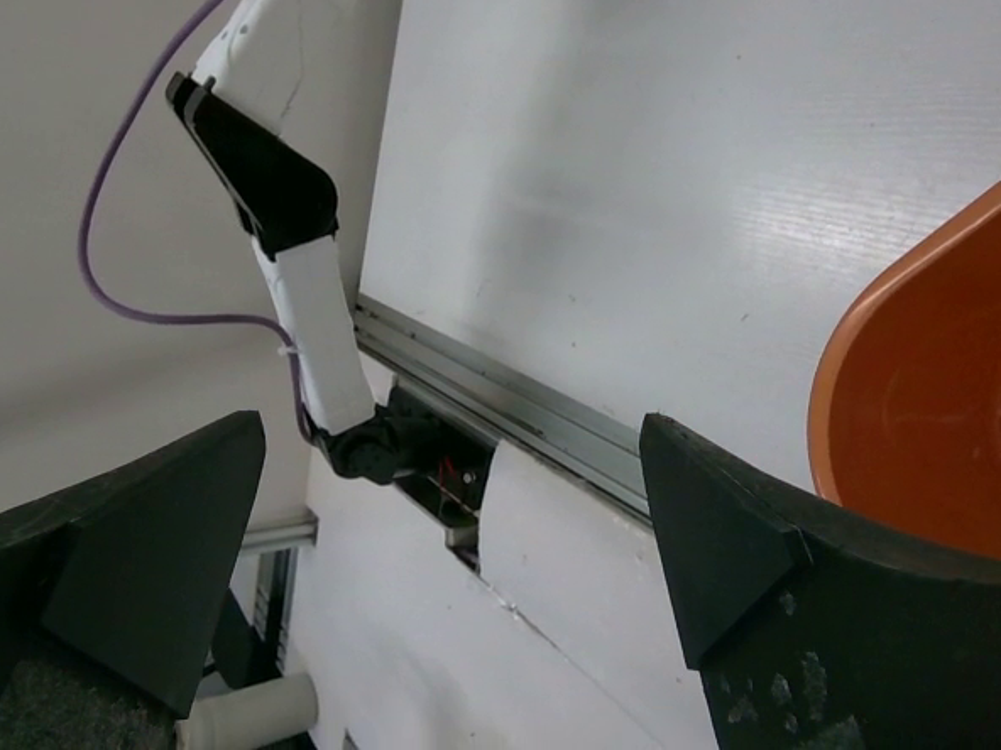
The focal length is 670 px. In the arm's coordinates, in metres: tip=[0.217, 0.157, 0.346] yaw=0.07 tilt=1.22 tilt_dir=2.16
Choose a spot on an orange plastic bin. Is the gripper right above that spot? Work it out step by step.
Orange plastic bin: pixel (905, 404)
Going straight down, the gripper lands at: (814, 413)
Gap right in the picture ≈ 0.011 m
Gap up in the picture ≈ 0.003 m
Picture right, in the arm's axes = (cos(yaw), sin(yaw)) = (cos(0.07), sin(0.07)) = (0.998, 0.070)
Picture up, in the arm's axes = (-sin(yaw), cos(yaw)) = (-0.070, 0.998)
Move = gap right · picture right + gap up · picture up = 0.011 · (0.998, 0.070) + 0.003 · (-0.070, 0.998) = (0.011, 0.004) m
Target = tip + move = (0.217, 0.157) + (0.011, 0.004) = (0.228, 0.161) m
Length of the move = √(0.011² + 0.004²) = 0.012 m
Lined up (within 0.02 m)? 0.012 < 0.02, so yes
